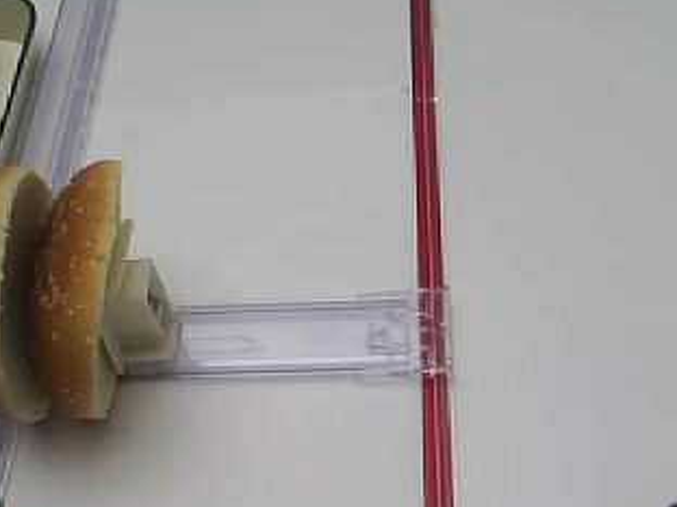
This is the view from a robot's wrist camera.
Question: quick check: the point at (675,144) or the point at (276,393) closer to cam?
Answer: The point at (276,393)

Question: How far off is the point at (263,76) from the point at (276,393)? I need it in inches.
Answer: 7.1 inches

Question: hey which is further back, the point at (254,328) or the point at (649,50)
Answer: The point at (649,50)

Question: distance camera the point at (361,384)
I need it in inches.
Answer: 15.8 inches

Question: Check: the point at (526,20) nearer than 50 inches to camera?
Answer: Yes

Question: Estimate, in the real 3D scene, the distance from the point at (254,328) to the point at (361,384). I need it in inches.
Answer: 2.0 inches

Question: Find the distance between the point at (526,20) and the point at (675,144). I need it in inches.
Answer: 4.2 inches

